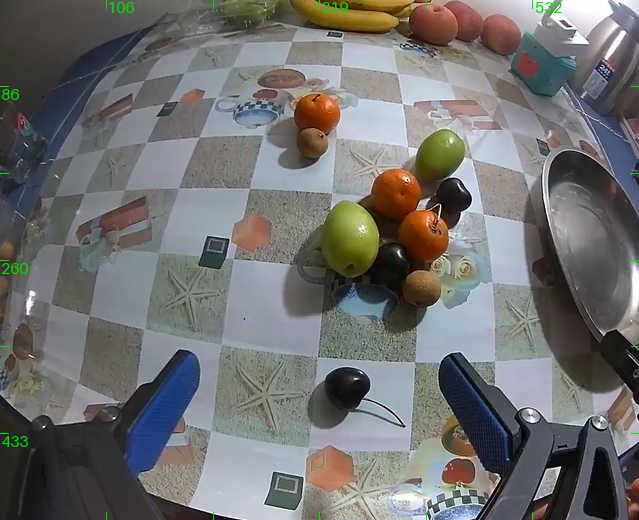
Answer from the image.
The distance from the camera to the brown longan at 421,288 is 18 centimeters.
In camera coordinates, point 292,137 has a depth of 25 centimeters.
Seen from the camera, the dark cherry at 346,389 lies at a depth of 16 centimeters.
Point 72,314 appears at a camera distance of 19 centimeters.
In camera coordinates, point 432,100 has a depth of 27 centimeters.
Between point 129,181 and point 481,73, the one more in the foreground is point 129,181.
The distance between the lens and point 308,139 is 22 centimeters.
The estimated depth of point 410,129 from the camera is 25 centimeters.
